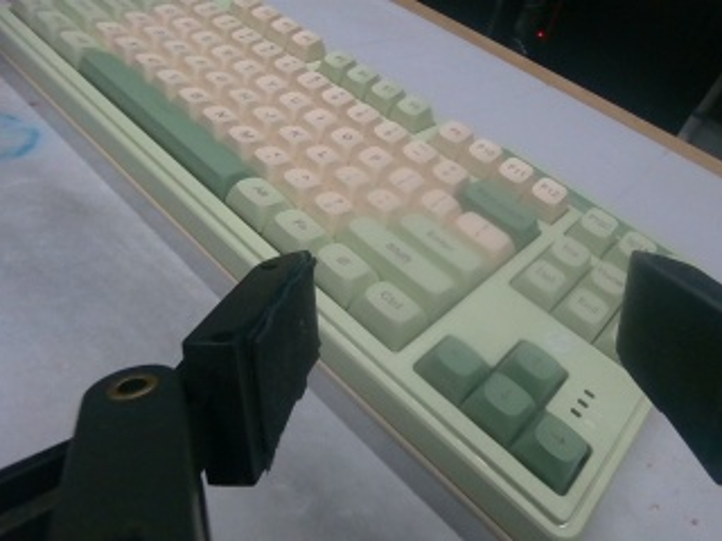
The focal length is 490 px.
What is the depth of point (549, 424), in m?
0.143
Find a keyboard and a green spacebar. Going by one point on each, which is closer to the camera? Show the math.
Keyboard: pixel (292, 154), depth: about 21.5 cm
Green spacebar: pixel (217, 165), depth: about 19.3 cm
Depths: 19.3 < 21.5
Answer: green spacebar
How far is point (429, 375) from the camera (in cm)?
15.3
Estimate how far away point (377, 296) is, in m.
0.163
